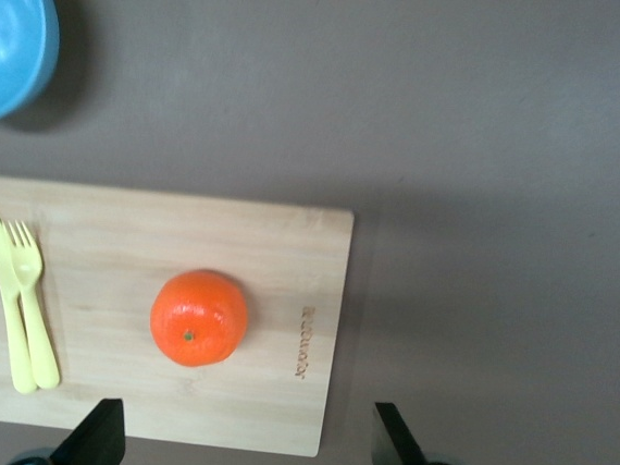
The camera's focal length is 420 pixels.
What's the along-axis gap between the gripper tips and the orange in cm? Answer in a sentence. It's 14.7 cm.
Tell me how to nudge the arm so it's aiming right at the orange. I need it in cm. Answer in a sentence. Move the gripper 4.6 cm left and 1.7 cm up.
